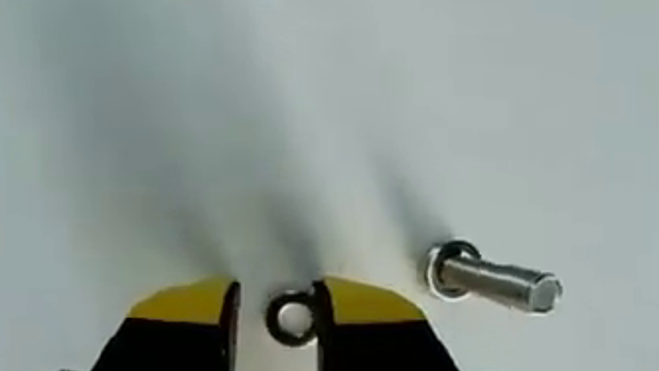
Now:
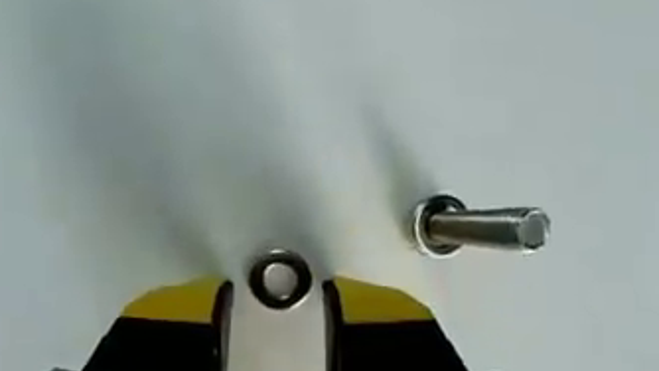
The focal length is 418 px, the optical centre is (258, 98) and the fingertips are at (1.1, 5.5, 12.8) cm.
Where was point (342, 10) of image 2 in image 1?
[358, 47]
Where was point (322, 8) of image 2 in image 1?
[338, 45]
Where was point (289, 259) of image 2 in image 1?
[304, 298]
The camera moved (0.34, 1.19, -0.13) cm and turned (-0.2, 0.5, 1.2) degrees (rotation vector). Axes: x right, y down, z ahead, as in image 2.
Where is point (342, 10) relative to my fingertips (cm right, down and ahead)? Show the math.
Same point in image 1: (358, 47)
Lens distortion: small
Without the rotation = (358, 47) rotated by (0.2, -0.5, -1.2) degrees = (353, 44)
Disparity in y = 44 − 10 = 34 px
Pixels from centre = 44 − 98 = -54 px
Depth = (focal length × move down − pixels from centre × move ahead) / disparity = (418 × 1.19 − (-54) × (-0.13)) / 34 = (497.42 − 7.02) / 34 = 490.4 / 34 = 14.4 cm
Right of the camera = (x − centre x) × depth / focal length = (342 − 258) × 14.4 / 418 = 2.9 cm
Down from the camera = (y − centre y) × depth / focal length = (10 − 98) × 14.4 / 418 = -3.0 cm
Offset = (right, down, depth) − fingertips = (2.9, -3.0, 14.4) − (1.1, 5.5, 12.8) = (1.8, -8.5, 1.6) cm
Would the fingertips close on that exact spot? no
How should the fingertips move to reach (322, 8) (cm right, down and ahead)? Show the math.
Same point in image 1: (338, 45)
Lens distortion: small
Without the rotation = (338, 45) rotated by (0.2, -0.5, -1.2) degrees = (333, 42)
Disparity in y = 42 − 8 = 34 px
Pixels from centre = 42 − 98 = -56 px
Depth = (focal length × move down − pixels from centre × move ahead) / disparity = (418 × 1.19 − (-56) × (-0.13)) / 34 = (497.42 − 7.28) / 34 = 490.14 / 34 = 14.4 cm
Right of the camera = (x − centre x) × depth / focal length = (322 − 258) × 14.4 / 418 = 2.2 cm
Down from the camera = (y − centre y) × depth / focal length = (8 − 98) × 14.4 / 418 = -3.1 cm
Offset = (right, down, depth) − fingertips = (2.2, -3.1, 14.4) − (1.1, 5.5, 12.8) = (1.1, -8.6, 1.6) cm
Would the fingertips close on that exact spot? no
